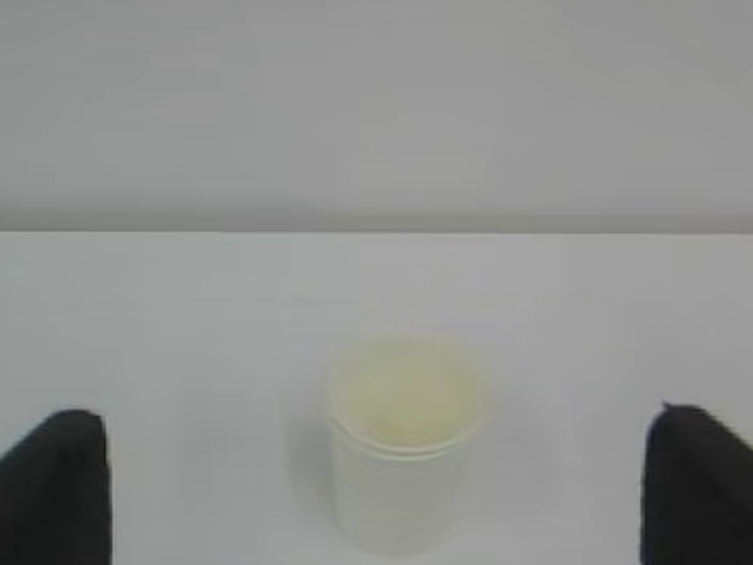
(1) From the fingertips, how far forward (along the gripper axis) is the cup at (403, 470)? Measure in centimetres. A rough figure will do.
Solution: 28
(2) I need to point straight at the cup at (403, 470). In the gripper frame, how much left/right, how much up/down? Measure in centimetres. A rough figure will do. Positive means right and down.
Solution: (1, 19)
